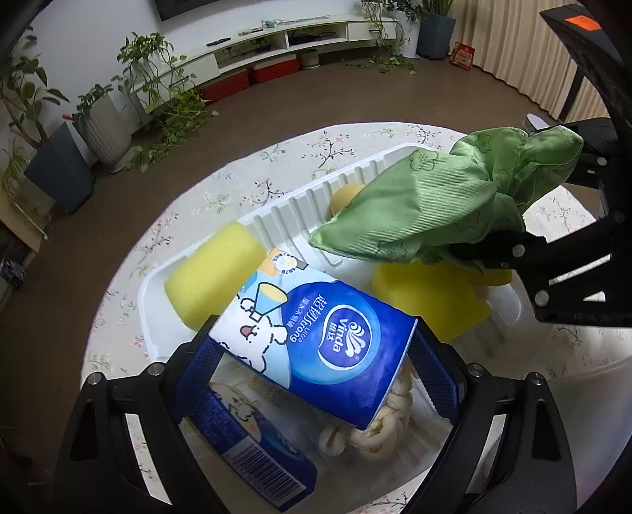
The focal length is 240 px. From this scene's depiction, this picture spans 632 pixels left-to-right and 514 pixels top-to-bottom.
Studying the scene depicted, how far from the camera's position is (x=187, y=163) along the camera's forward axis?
1.02 metres

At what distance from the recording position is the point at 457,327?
0.398 ft

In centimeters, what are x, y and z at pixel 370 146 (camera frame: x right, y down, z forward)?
(6.0, -11.3, 23.8)

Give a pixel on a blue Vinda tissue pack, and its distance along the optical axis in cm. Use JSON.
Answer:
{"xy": [316, 332], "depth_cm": 8.9}

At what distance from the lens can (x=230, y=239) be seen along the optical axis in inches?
4.63

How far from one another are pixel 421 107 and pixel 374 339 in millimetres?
1470

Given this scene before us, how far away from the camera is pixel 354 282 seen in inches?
6.55

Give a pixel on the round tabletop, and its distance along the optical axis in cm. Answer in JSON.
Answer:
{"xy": [245, 182], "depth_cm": 22.6}

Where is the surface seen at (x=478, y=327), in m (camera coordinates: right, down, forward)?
(0.116, 0.053, 0.138)

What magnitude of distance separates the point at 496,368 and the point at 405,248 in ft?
0.40

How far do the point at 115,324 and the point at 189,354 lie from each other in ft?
0.54

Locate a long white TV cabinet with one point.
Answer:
(276, 43)

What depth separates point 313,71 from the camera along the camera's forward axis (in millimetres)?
1447

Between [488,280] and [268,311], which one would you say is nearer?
[268,311]

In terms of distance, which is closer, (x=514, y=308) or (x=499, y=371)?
(x=499, y=371)

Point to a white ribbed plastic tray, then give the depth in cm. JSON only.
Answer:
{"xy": [300, 206], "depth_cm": 17.8}

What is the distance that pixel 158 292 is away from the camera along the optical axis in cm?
15.1

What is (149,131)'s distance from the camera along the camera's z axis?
1.20 m

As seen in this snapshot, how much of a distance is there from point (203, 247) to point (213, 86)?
1667 millimetres

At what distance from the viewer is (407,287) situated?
13.6 centimetres

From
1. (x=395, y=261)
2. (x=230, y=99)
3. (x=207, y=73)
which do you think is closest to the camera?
(x=395, y=261)
